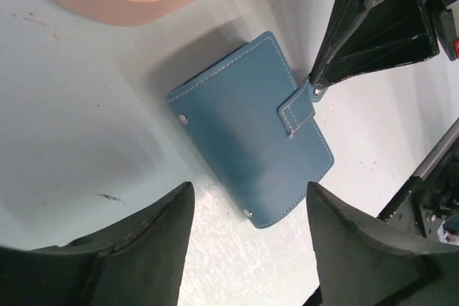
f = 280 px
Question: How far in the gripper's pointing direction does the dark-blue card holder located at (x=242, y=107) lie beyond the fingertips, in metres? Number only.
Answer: 0.040

